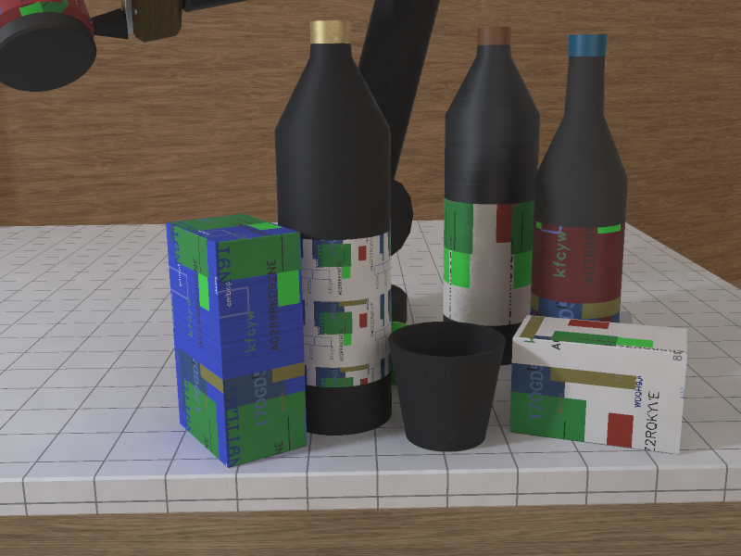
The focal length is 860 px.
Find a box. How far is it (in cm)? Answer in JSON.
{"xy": [599, 383], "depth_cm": 63.8}
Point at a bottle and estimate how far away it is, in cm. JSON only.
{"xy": [490, 192], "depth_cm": 77.9}
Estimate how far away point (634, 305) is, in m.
1.01
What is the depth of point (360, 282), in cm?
64.5
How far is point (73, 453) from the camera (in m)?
0.64
